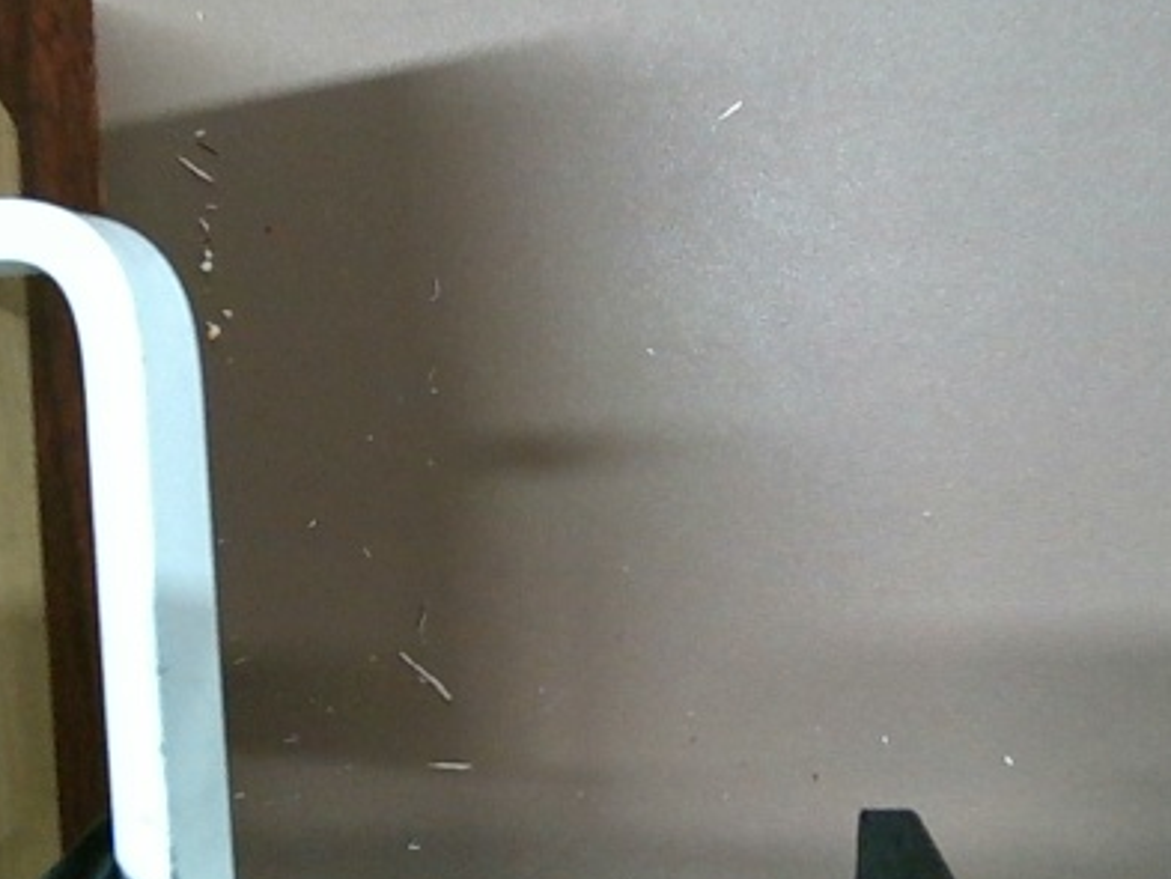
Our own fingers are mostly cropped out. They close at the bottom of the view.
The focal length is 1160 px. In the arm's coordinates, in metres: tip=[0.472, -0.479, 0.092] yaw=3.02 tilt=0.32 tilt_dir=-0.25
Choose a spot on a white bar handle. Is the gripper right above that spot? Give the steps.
White bar handle: pixel (126, 299)
Going straight down, the gripper lands at: (690, 662)
Error right in the image ≈ -0.025 m
Error up in the image ≈ 0.076 m
Image right, in the arm's axes = (cos(yaw), sin(yaw)) = (cos(3.02), sin(3.02)) = (-0.993, 0.121)
Image up, in the arm's axes = (-sin(yaw), cos(yaw)) = (-0.121, -0.993)
Move = error right × image right + error up × image up = -0.025 × (-0.993, 0.121) + 0.076 × (-0.121, -0.993) = (0.016, -0.078) m
New position = tip + move = (0.472, -0.479) + (0.016, -0.078) = (0.488, -0.557) m
Length of the move = √(0.016² + (-0.078)²) = 0.080 m
Lined up (within 0.02 m)? 0.080 ≥ 0.02, so no
